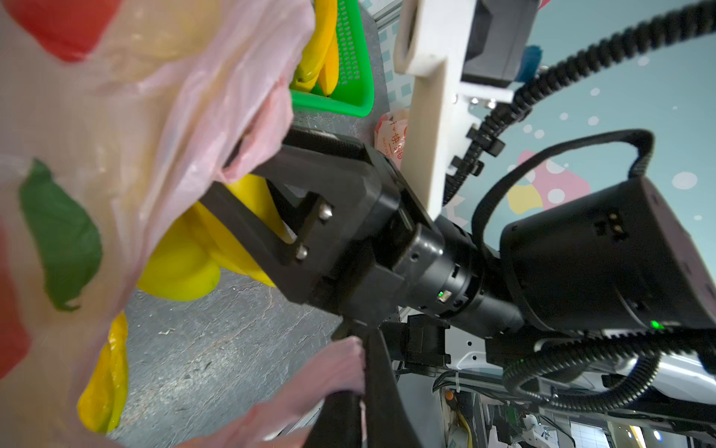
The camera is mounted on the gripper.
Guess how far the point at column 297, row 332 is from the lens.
About 0.337 m.
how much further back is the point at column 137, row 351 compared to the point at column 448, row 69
About 0.107 m.
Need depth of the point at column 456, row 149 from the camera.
About 0.118 m.
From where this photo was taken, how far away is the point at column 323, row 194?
About 0.100 m.
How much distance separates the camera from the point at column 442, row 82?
About 0.099 m.
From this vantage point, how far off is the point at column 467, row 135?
About 0.115 m.
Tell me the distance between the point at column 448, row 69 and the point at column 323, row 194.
About 0.066 m.
